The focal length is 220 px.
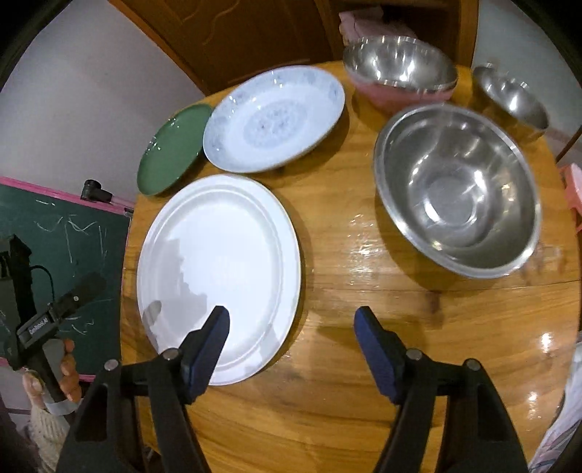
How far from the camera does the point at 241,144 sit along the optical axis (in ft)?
0.81

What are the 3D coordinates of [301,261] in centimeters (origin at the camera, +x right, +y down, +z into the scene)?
(0.9, 1.0, 19.8)

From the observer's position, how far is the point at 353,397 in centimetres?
15.6

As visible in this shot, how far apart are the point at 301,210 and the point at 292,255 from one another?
51 mm

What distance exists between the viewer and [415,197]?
167 mm

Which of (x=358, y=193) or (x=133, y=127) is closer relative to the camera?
(x=358, y=193)

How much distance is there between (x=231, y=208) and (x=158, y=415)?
0.21 meters

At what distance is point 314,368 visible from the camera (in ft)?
0.57

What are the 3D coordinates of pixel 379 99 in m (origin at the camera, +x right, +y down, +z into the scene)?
(0.083, -0.142, 0.162)

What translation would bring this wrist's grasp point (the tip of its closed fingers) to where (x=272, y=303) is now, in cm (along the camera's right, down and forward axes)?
(-1.7, 0.9, 5.8)

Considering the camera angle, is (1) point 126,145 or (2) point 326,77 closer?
(2) point 326,77

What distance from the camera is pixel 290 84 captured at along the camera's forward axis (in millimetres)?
240

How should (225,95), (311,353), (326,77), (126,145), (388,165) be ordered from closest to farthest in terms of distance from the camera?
(388,165)
(311,353)
(326,77)
(225,95)
(126,145)

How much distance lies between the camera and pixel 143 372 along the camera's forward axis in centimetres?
6.1

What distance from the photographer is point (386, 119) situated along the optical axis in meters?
0.20

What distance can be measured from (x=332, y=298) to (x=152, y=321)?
220mm

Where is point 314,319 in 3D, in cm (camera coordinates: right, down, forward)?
(2.0, 5.9, 18.3)

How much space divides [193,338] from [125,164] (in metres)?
1.03

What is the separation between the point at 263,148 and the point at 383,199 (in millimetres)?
159

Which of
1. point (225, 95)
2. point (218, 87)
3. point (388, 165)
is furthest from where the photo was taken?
point (218, 87)

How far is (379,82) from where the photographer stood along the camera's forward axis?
139 millimetres

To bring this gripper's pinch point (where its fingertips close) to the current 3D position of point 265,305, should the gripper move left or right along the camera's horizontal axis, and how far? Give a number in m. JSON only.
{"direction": "left", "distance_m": 0.024}

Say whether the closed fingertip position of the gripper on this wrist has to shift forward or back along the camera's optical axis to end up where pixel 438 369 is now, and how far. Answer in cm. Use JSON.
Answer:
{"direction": "back", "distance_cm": 7.0}

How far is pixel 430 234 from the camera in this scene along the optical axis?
0.528 ft

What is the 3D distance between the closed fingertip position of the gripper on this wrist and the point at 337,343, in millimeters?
70

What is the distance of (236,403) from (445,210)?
0.28 meters

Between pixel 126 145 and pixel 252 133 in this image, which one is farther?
pixel 126 145
